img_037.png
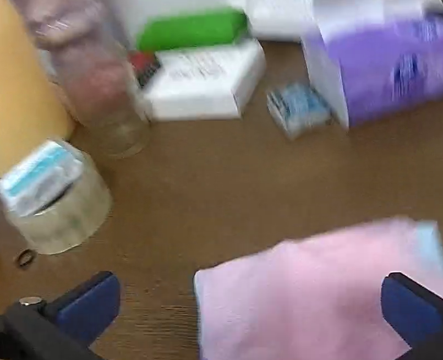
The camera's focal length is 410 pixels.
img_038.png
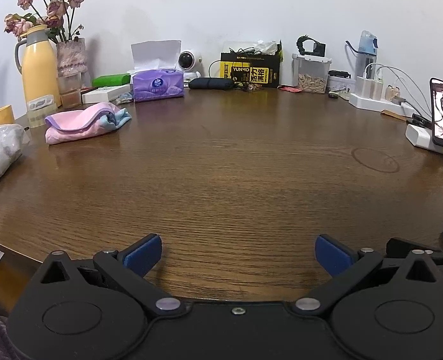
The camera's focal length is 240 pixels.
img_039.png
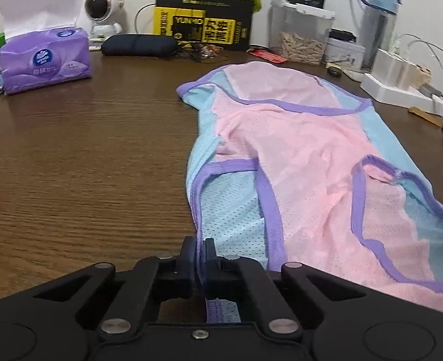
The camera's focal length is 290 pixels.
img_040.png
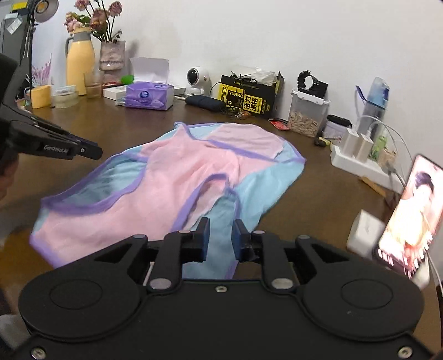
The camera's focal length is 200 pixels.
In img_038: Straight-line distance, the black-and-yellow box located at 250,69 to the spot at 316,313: 76.5 cm.
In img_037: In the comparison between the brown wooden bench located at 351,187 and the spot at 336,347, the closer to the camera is the spot at 336,347.
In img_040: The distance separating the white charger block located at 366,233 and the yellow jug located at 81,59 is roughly 101.7 cm.
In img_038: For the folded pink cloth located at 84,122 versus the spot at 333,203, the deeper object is the folded pink cloth located at 84,122.
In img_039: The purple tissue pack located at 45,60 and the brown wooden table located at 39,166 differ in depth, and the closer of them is the brown wooden table.
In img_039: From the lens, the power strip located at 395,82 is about 44.2 cm away.
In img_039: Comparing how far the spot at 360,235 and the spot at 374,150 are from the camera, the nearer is the spot at 360,235.
